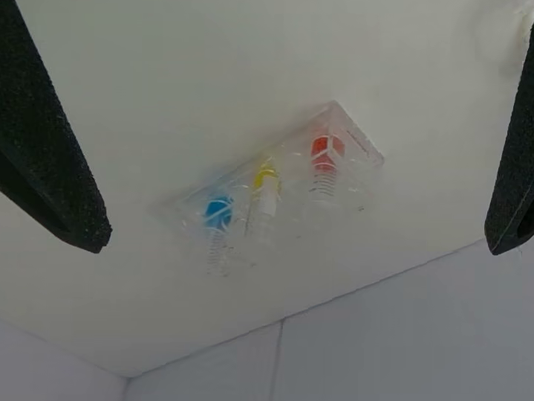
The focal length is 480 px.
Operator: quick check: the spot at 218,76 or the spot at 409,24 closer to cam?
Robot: spot at 409,24
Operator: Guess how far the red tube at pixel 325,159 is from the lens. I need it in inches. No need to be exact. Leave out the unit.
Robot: 17
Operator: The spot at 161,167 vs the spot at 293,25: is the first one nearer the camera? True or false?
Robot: false
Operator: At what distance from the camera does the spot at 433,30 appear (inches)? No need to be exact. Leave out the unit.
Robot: 16
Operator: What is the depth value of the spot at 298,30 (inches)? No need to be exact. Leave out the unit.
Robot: 16
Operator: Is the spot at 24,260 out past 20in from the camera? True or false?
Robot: true
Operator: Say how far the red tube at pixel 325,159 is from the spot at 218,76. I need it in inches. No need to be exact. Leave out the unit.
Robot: 5
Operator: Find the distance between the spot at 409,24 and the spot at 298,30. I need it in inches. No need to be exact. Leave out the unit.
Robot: 4
